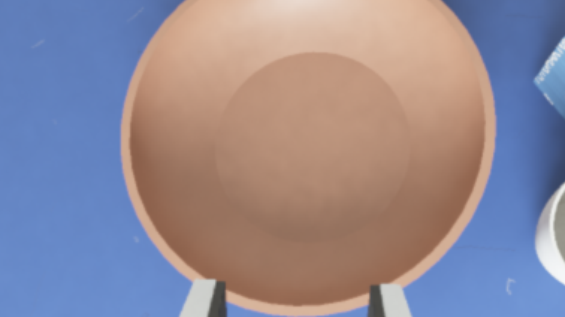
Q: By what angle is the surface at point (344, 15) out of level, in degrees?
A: Approximately 39°
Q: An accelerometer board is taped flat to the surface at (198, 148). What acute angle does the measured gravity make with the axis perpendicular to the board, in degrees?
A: Approximately 31°
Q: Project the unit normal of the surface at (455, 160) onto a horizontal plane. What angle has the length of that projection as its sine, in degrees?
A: Approximately 46°
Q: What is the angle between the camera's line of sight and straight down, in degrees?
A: Approximately 17°
